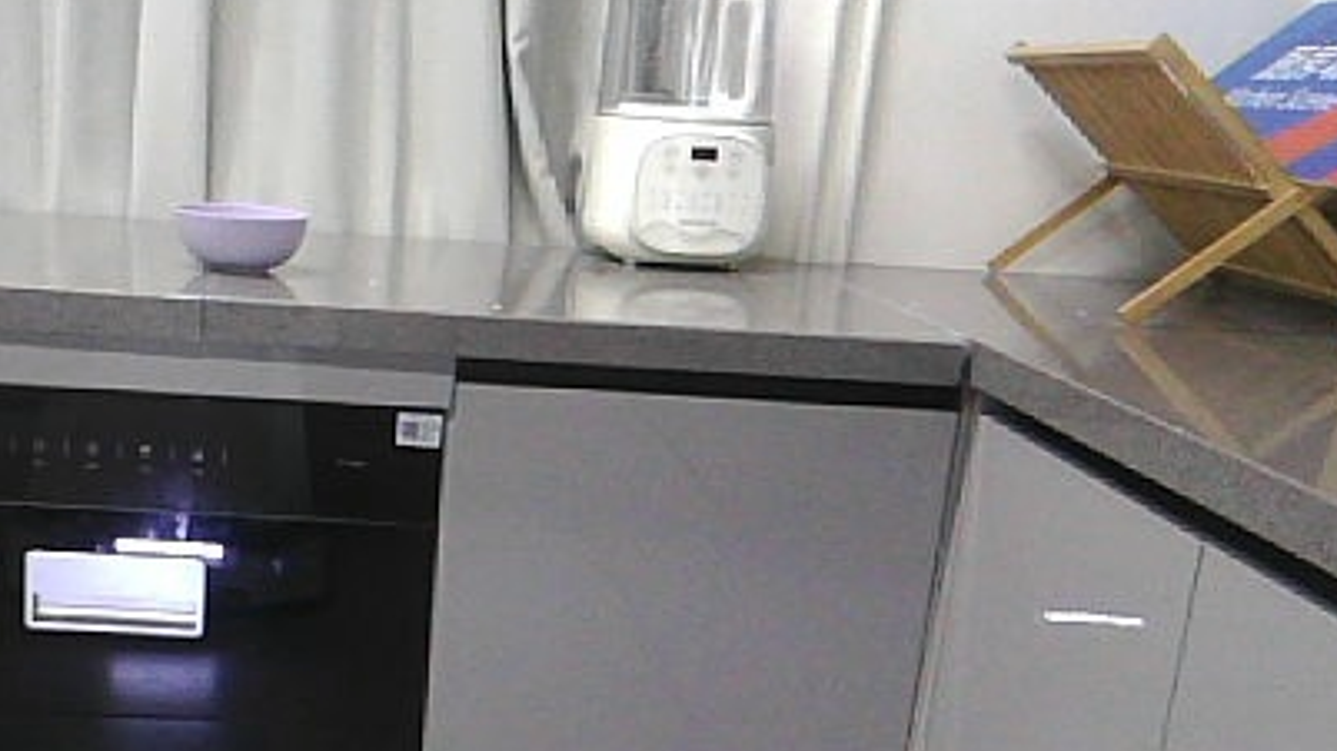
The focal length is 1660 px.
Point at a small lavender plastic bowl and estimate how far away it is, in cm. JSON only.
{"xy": [234, 234], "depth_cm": 156.7}
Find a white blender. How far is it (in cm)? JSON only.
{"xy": [676, 131], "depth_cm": 170.3}
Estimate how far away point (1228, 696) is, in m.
1.025
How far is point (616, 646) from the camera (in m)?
1.489
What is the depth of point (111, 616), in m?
1.543
